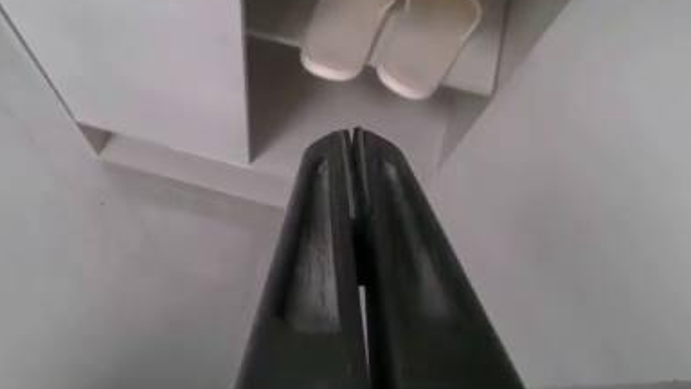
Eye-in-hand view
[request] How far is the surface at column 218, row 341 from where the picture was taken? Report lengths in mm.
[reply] about 959 mm
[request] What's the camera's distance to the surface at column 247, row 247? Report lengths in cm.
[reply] about 100.6 cm
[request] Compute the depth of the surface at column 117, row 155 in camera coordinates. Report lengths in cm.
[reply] about 105.2 cm
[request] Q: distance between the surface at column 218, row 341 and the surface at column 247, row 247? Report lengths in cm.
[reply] about 16.2 cm
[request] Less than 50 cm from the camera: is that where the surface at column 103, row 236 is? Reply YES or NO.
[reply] NO
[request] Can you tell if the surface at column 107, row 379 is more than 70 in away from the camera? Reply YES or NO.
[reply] NO
